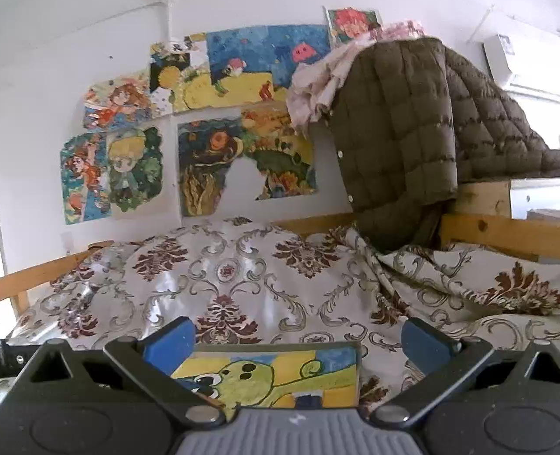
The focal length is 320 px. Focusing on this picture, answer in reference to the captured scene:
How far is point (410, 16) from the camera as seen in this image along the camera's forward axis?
1218 millimetres

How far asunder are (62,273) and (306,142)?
3.292 feet

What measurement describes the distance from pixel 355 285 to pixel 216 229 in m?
0.41

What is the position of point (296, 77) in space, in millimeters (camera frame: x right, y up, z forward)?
(57, 569, 1141)

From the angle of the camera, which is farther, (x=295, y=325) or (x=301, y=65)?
(x=301, y=65)

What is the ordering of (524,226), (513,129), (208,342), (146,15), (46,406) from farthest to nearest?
(146,15), (513,129), (208,342), (524,226), (46,406)

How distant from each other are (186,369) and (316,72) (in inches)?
37.75

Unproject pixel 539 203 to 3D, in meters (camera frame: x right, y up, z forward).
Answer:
(0.521, 0.056, 0.498)

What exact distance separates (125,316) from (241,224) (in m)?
0.42

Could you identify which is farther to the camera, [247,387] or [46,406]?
[247,387]

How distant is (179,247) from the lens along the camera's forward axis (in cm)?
84.5

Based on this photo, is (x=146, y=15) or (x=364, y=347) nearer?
(x=364, y=347)

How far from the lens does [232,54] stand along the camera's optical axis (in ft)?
3.91

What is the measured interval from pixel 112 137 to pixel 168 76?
337 millimetres

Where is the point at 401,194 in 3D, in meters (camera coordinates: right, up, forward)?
(0.322, 0.089, 0.817)

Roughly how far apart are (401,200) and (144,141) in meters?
0.99

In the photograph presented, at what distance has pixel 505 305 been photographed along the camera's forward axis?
0.37 meters

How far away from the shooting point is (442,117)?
2.188 ft

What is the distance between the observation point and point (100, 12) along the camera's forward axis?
112.7cm

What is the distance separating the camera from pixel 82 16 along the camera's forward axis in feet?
3.65

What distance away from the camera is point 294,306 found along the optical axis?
674 mm

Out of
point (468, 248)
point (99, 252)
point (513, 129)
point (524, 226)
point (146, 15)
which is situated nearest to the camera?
point (524, 226)

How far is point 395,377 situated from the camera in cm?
38.1
